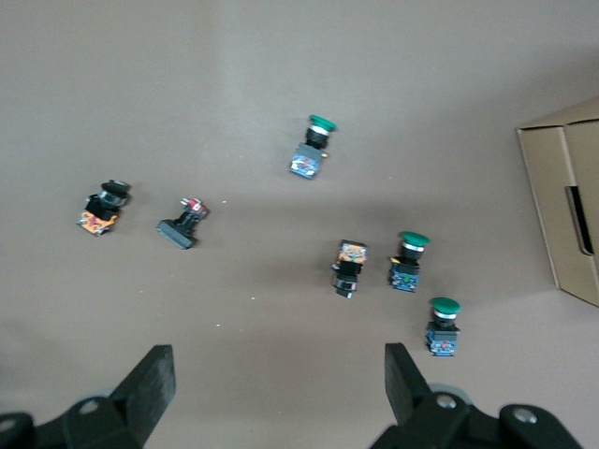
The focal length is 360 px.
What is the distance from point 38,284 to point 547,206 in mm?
720

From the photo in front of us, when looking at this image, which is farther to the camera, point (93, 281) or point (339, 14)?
point (93, 281)

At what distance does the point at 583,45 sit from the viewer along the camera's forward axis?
465mm

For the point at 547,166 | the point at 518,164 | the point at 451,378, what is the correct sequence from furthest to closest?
the point at 451,378 → the point at 518,164 → the point at 547,166

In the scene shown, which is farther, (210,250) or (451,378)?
(451,378)

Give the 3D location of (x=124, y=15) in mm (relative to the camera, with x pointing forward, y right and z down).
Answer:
(460, -228, -270)

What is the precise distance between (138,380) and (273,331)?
0.429 meters

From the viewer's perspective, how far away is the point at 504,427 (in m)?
0.094

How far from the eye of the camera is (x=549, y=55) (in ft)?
1.534

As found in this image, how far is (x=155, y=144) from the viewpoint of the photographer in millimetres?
488

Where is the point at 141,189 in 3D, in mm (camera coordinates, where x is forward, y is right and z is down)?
(499, -222, -51)

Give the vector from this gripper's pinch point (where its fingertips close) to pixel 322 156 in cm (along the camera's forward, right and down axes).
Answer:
(30.9, 3.7, -15.0)

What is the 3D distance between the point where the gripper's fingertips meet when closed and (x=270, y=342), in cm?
39.3

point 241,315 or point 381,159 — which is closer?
point 381,159

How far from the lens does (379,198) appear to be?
1.641 ft

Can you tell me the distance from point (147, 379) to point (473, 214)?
0.484 meters

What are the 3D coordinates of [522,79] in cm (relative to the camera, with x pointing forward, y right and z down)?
(47.3, 29.1, -19.4)

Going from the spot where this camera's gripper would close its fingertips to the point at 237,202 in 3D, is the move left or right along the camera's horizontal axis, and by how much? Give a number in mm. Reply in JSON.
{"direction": "left", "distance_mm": 79}

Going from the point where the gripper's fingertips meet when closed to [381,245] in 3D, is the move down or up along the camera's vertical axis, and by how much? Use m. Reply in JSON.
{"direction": "up", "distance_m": 0.032}

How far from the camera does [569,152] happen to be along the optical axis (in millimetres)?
404

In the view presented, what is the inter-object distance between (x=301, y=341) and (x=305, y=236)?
0.527 ft

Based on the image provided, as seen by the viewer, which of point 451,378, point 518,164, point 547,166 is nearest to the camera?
point 547,166

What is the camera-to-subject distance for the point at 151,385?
0.419 ft

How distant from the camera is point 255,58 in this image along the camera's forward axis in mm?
469

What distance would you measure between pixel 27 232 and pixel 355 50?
51.8 centimetres

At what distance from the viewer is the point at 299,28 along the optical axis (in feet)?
1.517

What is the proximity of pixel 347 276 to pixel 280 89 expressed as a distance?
0.265 metres
